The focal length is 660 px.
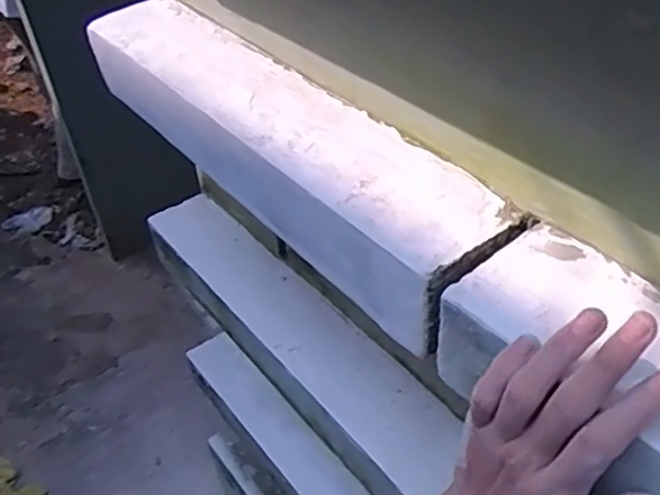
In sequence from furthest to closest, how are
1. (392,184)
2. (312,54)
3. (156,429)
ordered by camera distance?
(156,429) → (312,54) → (392,184)

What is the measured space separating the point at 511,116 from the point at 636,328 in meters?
0.154

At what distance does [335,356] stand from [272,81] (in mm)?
290

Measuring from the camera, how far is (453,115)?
1.420 feet

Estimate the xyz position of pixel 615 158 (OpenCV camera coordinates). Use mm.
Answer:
(147, -46, 338)

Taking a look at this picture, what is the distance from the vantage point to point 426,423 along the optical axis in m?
0.626

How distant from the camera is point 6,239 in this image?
7.987ft

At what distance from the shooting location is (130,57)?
0.620 metres

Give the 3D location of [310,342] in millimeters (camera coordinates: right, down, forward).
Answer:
(-20, 101, 698)

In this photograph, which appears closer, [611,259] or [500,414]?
[500,414]

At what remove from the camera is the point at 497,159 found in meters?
0.414

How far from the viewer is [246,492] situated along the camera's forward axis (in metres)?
1.196

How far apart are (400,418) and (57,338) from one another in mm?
1752

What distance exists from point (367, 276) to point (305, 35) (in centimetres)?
22.7

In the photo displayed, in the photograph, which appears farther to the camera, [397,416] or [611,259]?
[397,416]

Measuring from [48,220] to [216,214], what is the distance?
6.983ft

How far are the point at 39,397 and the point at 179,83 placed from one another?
1.692 meters

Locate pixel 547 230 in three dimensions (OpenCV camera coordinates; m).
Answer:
(0.131, -0.010, 0.397)

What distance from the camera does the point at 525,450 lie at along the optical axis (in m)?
0.321

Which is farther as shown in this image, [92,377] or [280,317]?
[92,377]

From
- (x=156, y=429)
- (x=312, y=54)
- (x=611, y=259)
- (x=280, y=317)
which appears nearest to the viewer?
(x=611, y=259)

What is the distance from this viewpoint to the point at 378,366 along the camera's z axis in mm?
672

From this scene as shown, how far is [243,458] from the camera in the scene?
1.208 m
